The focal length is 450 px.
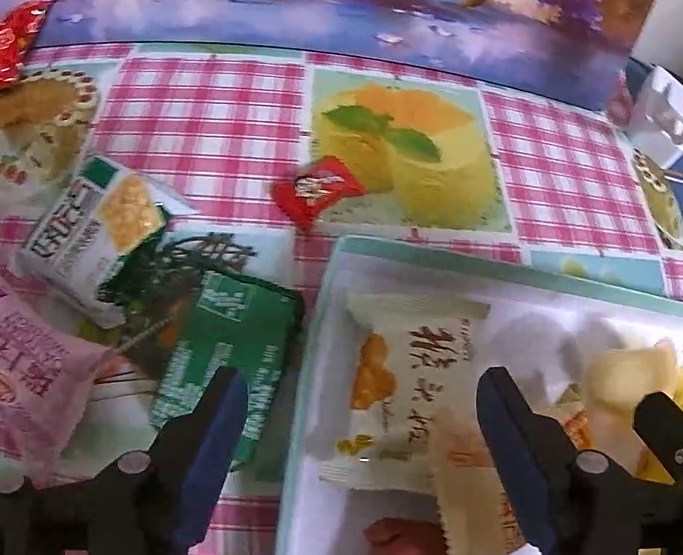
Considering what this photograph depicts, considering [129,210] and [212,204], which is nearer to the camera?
[129,210]

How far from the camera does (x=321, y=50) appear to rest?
0.894ft

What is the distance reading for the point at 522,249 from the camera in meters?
0.236

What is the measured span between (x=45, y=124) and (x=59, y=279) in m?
0.127

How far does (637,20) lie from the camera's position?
23.5cm

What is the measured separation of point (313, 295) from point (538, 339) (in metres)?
0.118

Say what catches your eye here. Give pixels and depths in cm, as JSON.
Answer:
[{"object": "pink packet", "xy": [20, 365], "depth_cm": 13.8}, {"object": "cracker box", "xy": [100, 227], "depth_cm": 17.6}, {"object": "green packet", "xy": [230, 343], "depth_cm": 16.9}]

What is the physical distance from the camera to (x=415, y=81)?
0.278m

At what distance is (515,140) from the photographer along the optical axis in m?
0.272

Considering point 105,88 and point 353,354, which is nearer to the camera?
point 353,354

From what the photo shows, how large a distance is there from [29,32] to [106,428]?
0.835 feet

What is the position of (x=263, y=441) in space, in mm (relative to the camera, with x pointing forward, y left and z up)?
(179, 33, -70)

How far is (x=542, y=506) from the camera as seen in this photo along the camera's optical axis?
0.069 metres

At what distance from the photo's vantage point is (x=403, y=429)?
0.557 ft

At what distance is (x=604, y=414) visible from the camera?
187 millimetres

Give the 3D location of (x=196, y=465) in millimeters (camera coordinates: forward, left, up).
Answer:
(78, 28, -37)

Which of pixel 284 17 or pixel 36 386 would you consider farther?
pixel 284 17

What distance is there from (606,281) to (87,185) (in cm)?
28.9
